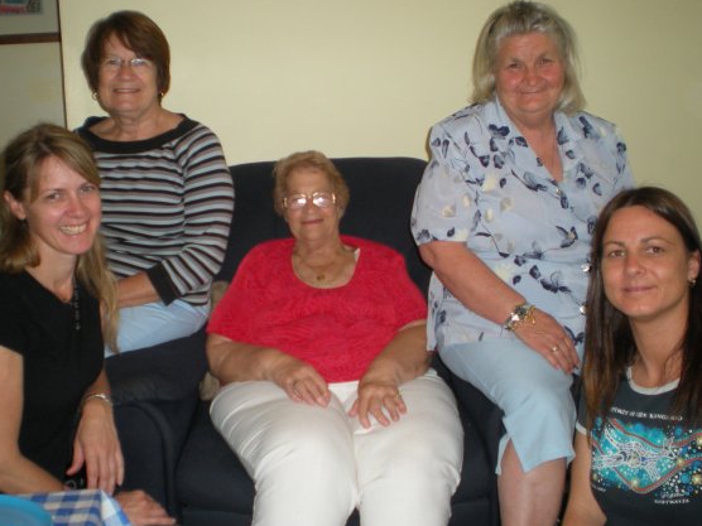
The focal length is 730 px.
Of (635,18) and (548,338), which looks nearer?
(548,338)

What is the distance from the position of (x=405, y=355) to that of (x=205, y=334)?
61 centimetres

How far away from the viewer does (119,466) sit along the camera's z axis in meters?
1.53

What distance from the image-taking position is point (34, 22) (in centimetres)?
378

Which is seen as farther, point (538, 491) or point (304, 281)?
point (304, 281)

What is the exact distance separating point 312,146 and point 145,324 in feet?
3.16

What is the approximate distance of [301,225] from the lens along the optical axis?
2003mm

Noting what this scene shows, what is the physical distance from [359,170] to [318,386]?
0.84 m

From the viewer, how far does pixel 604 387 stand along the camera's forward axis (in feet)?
4.52

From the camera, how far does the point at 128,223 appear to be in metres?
2.05

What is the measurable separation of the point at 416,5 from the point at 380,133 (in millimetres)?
444

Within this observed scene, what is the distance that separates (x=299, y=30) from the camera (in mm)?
2500

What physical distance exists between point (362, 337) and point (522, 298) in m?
0.42

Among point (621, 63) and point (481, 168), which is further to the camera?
point (621, 63)

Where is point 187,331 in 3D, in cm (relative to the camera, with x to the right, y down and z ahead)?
(-46, 19, 205)

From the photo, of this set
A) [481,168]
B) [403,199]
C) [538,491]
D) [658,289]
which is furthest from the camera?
[403,199]

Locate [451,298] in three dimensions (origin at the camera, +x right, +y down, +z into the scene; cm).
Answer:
(26, 9, 194)

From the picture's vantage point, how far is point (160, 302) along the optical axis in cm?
199

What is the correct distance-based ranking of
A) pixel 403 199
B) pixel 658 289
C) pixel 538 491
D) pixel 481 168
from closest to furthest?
1. pixel 658 289
2. pixel 538 491
3. pixel 481 168
4. pixel 403 199

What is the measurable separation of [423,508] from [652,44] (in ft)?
6.16

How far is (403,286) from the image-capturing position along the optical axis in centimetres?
203

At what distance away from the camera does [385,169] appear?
2.34m

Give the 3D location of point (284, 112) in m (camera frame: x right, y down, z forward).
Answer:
(-0.23, -0.53, 2.56)
